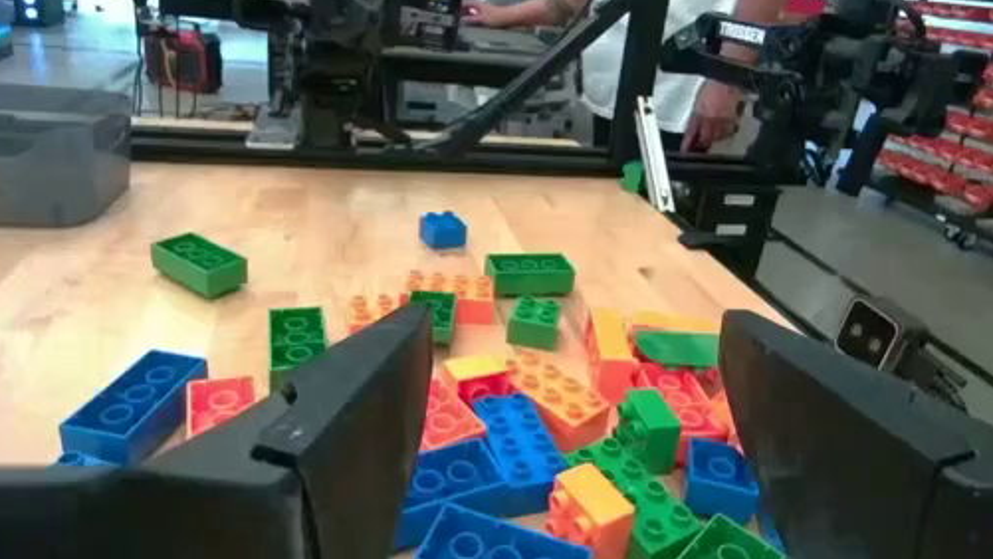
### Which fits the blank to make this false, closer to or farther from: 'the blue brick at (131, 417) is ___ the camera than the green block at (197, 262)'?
Farther from.

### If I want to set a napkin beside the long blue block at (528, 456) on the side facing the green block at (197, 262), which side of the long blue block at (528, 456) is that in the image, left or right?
Left.

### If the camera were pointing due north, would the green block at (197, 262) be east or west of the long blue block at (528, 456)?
West.

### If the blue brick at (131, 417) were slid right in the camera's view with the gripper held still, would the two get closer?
Yes.

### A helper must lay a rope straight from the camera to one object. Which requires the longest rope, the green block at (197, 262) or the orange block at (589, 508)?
The green block.

